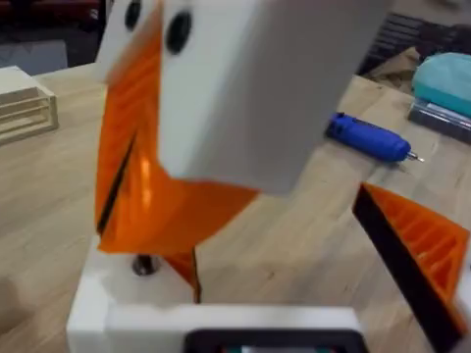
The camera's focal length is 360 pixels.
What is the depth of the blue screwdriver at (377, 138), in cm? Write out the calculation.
Actual span ≈ 4.6 cm
Endpoints: (370, 155), (382, 129)
Apparent span = √((382 - 370)² + (155 - 129)²) = 29 px
Distance from the camera = focal length · actual span / apparent span = 360 · 4.6 / 29 = 57.1 cm
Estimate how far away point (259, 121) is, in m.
0.084
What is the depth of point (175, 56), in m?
0.094
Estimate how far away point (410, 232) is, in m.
0.106
